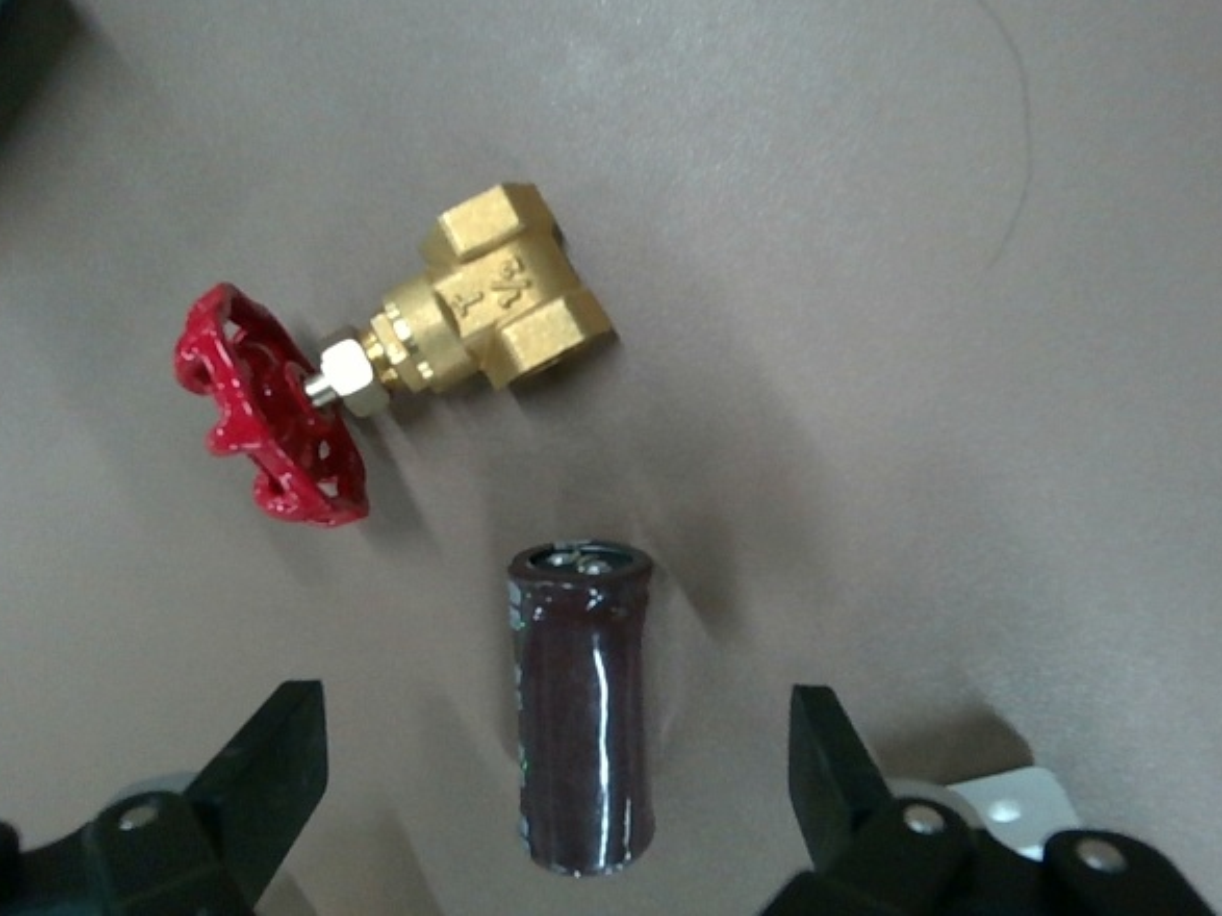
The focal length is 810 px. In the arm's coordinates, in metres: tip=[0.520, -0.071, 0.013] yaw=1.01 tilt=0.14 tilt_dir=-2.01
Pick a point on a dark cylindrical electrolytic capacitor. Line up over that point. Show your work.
Dark cylindrical electrolytic capacitor: at (586, 708)
Going straight down, the gripper lands at: (557, 730)
Gap right in the picture ≈ 0.007 m
Gap up in the picture ≈ 0.008 m
Picture right, in the arm's axes = (cos(yaw), sin(yaw)) = (cos(1.01), sin(1.01)) = (0.532, 0.847)
Picture up, in the arm's axes = (-sin(yaw), cos(yaw)) = (-0.847, 0.532)
Move = gap right * picture right + gap up * picture up = 0.007 * (0.532, 0.847) + 0.008 * (-0.847, 0.532) = (-0.003, 0.010) m
New position = tip + move = (0.520, -0.071) + (-0.003, 0.010) = (0.517, -0.061) m
Distance to move = sqrt((-0.003)^2 + 0.010^2) = 0.010 m
Already lined up (within 0.02 m)? 0.010 < 0.02, so yes
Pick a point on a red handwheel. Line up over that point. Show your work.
Red handwheel: at (255, 394)
Going straight down, the gripper lands at: (557, 730)
Gap right in the picture ≈ -0.051 m
Gap up in the picture ≈ 0.071 m
Picture right, in the arm's axes = (cos(yaw), sin(yaw)) = (cos(1.01), sin(1.01)) = (0.532, 0.847)
Picture up, in the arm's axes = (-sin(yaw), cos(yaw)) = (-0.847, 0.532)
Move = gap right * picture right + gap up * picture up = -0.051 * (0.532, 0.847) + 0.071 * (-0.847, 0.532) = (-0.087, -0.005) m
New position = tip + move = (0.520, -0.071) + (-0.087, -0.005) = (0.433, -0.076) m
Distance to move = sqrt((-0.087)^2 + (-0.005)^2) = 0.087 m
Already lined up (within 0.02 m)? 0.087 >= 0.02, so no
